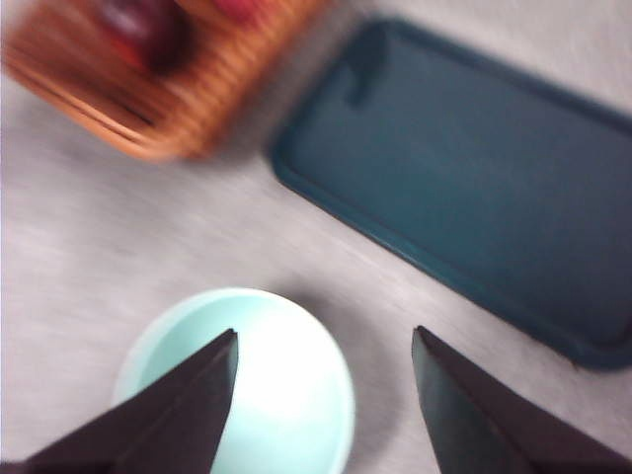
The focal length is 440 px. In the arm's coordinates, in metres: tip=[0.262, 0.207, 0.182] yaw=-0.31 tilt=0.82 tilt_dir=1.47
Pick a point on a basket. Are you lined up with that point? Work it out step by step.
Basket: pixel (148, 89)
Spot straight below the gripper: (378, 395)
Error right in the picture ~ -0.173 m
Error up in the picture ~ 0.232 m
Picture right, in the arm's axes = (cos(yaw), sin(yaw)) = (cos(-0.31), sin(-0.31)) = (0.952, -0.305)
Picture up, in the arm's axes = (-sin(yaw), cos(yaw)) = (0.305, 0.952)
Move = error right * picture right + error up * picture up = -0.173 * (0.952, -0.305) + 0.232 * (0.305, 0.952) = (-0.094, 0.274) m
Target = tip + move = (0.262, 0.207) + (-0.094, 0.274) = (0.168, 0.481) m
Length of the move = sqrt((-0.094)**2 + 0.274**2) = 0.290 m
Lined up (within 0.02 m)? 0.290 >= 0.02, so no
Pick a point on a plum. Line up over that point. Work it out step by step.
Plum: pixel (146, 28)
Spot straight below the gripper: (378, 395)
Error right in the picture ~ -0.147 m
Error up in the picture ~ 0.241 m
Picture right, in the arm's axes = (cos(yaw), sin(yaw)) = (cos(-0.31), sin(-0.31)) = (0.952, -0.305)
Picture up, in the arm's axes = (-sin(yaw), cos(yaw)) = (0.305, 0.952)
Move = error right * picture right + error up * picture up = -0.147 * (0.952, -0.305) + 0.241 * (0.305, 0.952) = (-0.066, 0.274) m
Target = tip + move = (0.262, 0.207) + (-0.066, 0.274) = (0.196, 0.481) m
Length of the move = sqrt((-0.066)**2 + 0.274**2) = 0.282 m
Lined up already (within 0.02 m)? 0.282 >= 0.02, so no
